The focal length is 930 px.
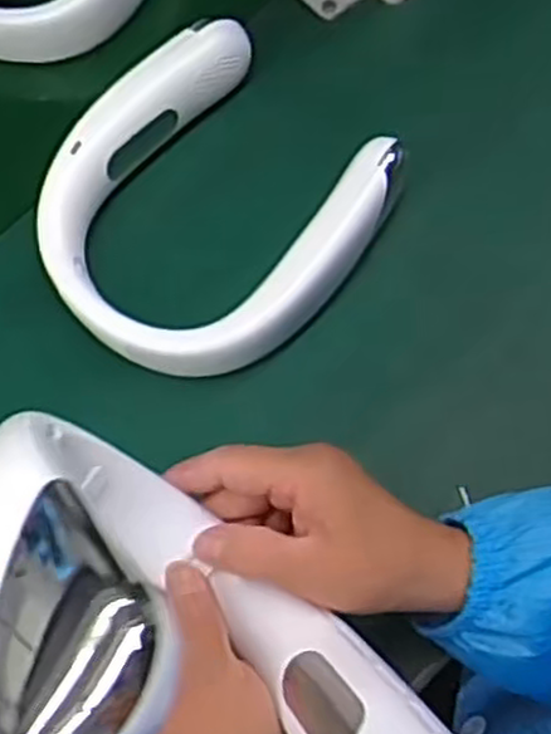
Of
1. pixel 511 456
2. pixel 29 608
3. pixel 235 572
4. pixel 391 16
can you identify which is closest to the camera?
pixel 29 608

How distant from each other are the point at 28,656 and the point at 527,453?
1.279 feet

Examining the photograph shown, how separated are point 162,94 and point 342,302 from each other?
0.17m

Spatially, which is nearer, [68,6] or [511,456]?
[511,456]

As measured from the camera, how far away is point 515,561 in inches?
15.42

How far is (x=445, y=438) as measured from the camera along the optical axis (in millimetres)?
587

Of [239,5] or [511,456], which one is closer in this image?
[511,456]

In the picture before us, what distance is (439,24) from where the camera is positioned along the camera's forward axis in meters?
0.69

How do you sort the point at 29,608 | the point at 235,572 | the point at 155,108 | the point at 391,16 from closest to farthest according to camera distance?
the point at 29,608 < the point at 235,572 < the point at 155,108 < the point at 391,16

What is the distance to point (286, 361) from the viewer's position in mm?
579

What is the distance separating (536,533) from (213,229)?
0.998ft

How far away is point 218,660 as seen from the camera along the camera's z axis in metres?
0.38

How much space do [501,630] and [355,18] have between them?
18.37 inches

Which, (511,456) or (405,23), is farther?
(405,23)

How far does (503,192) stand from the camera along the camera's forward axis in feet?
2.34

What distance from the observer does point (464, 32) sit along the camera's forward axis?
0.70m

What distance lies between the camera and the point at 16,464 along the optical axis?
11.39 inches

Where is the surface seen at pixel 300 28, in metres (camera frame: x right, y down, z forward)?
(0.019, -0.237, 0.683)

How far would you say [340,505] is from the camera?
15.40 inches

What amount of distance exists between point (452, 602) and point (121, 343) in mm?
273

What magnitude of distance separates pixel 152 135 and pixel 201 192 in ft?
0.16

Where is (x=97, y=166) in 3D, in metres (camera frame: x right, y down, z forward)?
(-0.111, -0.125, 0.614)

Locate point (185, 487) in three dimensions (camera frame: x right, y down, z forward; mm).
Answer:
(-41, 55, 424)
